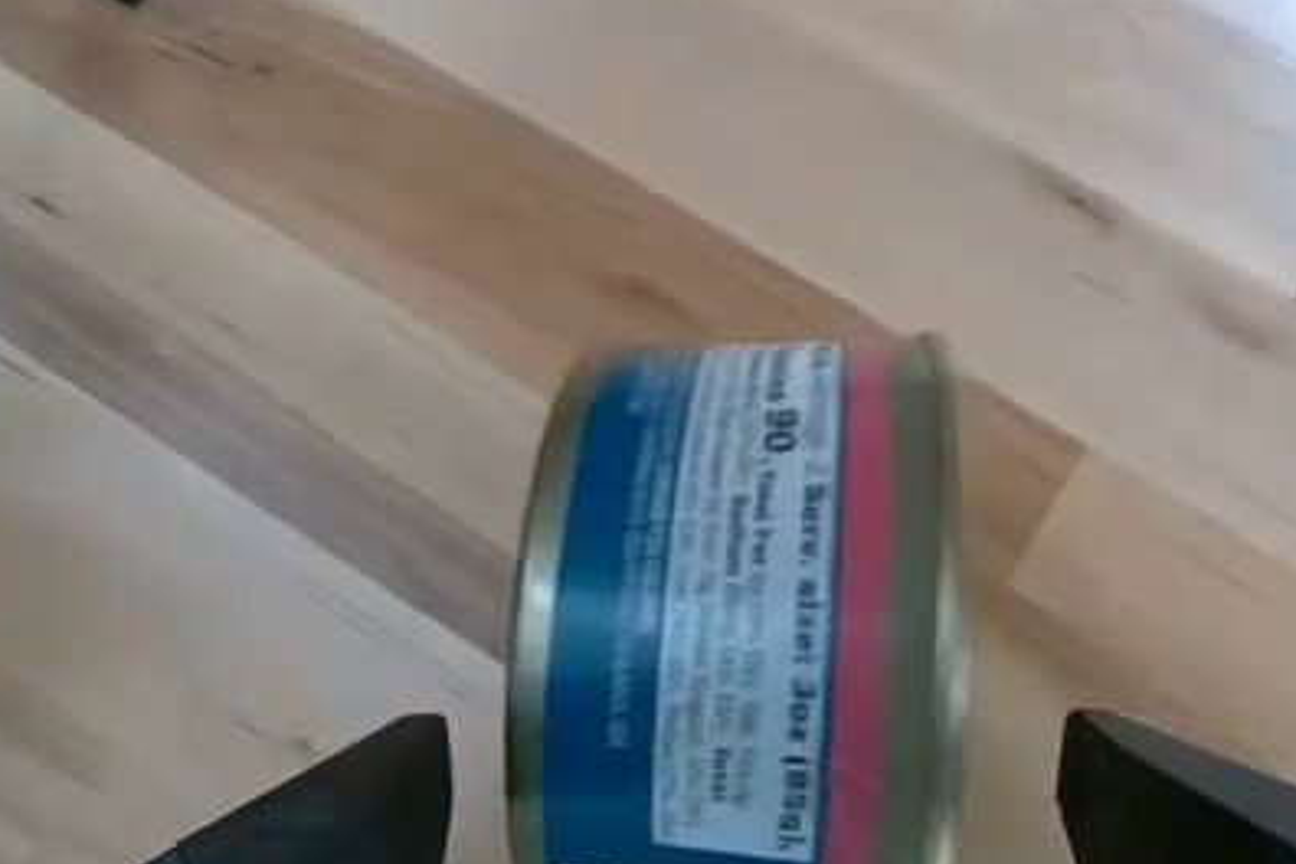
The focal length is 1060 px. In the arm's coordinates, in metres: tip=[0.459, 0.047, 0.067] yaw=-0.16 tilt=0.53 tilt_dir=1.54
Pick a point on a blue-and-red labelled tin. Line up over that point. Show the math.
Blue-and-red labelled tin: at (738, 652)
Going straight down, the gripper lands at: (773, 752)
Gap right in the picture ≈ -0.004 m
Gap up in the picture ≈ 0.010 m
Picture right, in the arm's axes = (cos(yaw), sin(yaw)) = (cos(-0.16), sin(-0.16)) = (0.987, -0.159)
Picture up, in the arm's axes = (-sin(yaw), cos(yaw)) = (0.159, 0.987)
Move = gap right × picture right + gap up × picture up = -0.004 × (0.987, -0.159) + 0.010 × (0.159, 0.987) = (-0.002, 0.011) m
Target = tip + move = (0.459, 0.047) + (-0.002, 0.011) = (0.457, 0.058) m
Length of the move = √((-0.002)² + 0.011²) = 0.011 m
Lined up already (within 0.02 m)? 0.011 < 0.02, so yes
